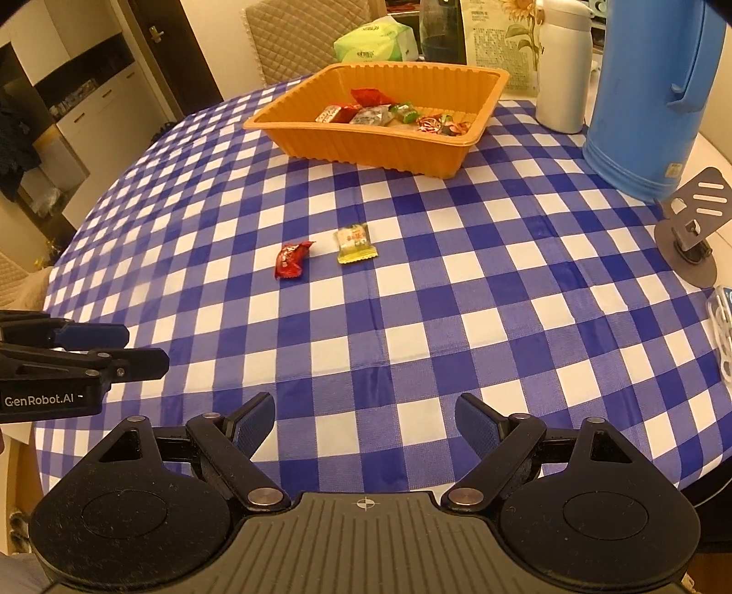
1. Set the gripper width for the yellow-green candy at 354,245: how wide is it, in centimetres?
2.7 cm
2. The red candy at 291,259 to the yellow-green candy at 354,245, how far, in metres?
0.053 m
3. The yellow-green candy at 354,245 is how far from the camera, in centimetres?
27.7 cm
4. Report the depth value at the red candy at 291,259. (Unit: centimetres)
27.6 cm
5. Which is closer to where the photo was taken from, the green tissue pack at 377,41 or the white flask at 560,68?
the white flask
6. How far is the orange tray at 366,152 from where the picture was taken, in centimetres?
32.6 cm
